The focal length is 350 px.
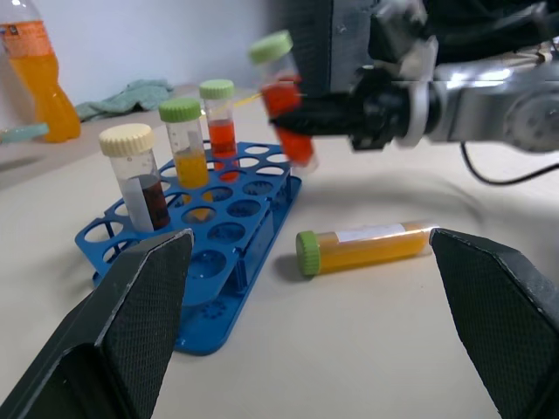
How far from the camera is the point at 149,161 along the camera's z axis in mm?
229

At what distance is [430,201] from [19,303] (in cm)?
37.3

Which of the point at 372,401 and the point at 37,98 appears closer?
the point at 372,401

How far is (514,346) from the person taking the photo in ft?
0.218

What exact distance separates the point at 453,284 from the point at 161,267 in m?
0.073

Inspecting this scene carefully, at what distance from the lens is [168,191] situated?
0.993ft

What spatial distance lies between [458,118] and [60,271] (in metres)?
0.358

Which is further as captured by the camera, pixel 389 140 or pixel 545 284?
pixel 389 140

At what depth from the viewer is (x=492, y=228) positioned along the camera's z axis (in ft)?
1.022

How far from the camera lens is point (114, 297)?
0.211 ft

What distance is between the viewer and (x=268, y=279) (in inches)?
10.59

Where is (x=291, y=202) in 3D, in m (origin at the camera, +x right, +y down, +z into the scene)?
(0.014, -0.010, 0.361)

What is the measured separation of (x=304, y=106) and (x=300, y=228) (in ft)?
0.359

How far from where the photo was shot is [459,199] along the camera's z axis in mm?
357

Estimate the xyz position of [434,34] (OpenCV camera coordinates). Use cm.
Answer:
(11.9, -13.5, 26.0)

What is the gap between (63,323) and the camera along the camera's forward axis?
0.062 metres

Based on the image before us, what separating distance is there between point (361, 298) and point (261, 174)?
0.145 m

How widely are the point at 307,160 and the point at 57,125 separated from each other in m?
0.471

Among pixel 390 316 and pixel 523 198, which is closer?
pixel 390 316

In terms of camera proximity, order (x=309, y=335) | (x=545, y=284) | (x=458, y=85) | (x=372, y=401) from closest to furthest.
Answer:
1. (x=545, y=284)
2. (x=372, y=401)
3. (x=309, y=335)
4. (x=458, y=85)

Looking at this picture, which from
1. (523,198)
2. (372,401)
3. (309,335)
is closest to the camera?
(372,401)

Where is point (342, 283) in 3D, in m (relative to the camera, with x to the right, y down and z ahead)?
(0.049, 0.054, 0.262)

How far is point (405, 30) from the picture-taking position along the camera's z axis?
0.259 m
